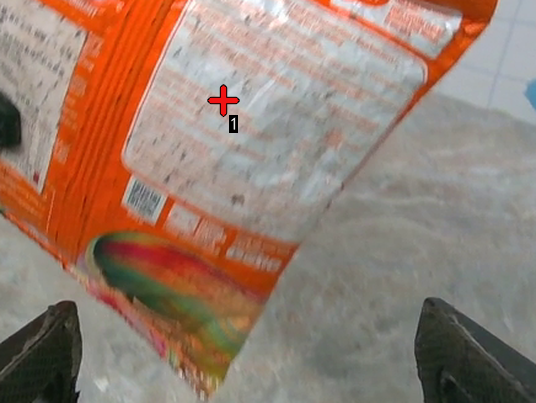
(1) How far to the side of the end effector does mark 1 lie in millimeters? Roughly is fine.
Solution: Left by 7 mm.
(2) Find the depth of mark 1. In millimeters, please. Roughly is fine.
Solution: About 117 mm.
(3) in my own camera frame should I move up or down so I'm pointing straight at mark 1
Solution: Up.
